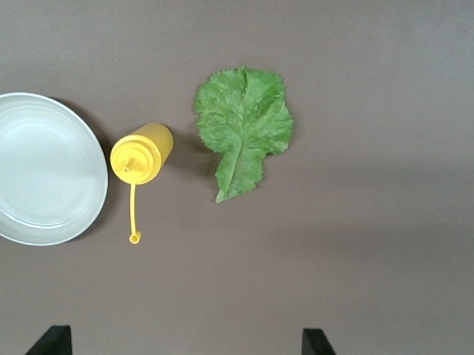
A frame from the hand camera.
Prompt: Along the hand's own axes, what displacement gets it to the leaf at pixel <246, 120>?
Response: Right by 51 millimetres, up by 111 millimetres, forward by 329 millimetres.

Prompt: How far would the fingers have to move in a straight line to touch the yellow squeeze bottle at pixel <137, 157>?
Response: 223 millimetres.

